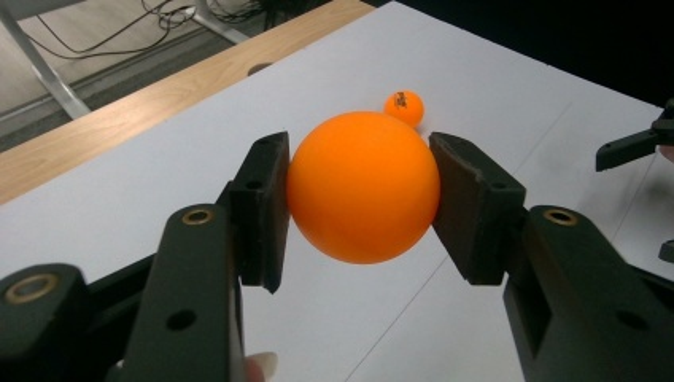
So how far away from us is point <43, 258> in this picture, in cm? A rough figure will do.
Depth: 26 cm.
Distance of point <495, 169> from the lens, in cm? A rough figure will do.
Looks like 9 cm.
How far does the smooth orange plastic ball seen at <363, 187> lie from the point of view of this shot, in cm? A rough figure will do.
About 9 cm.
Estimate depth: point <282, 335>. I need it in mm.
It's about 231 mm away.
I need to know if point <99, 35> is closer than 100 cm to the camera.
nope
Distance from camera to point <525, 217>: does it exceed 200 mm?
nope
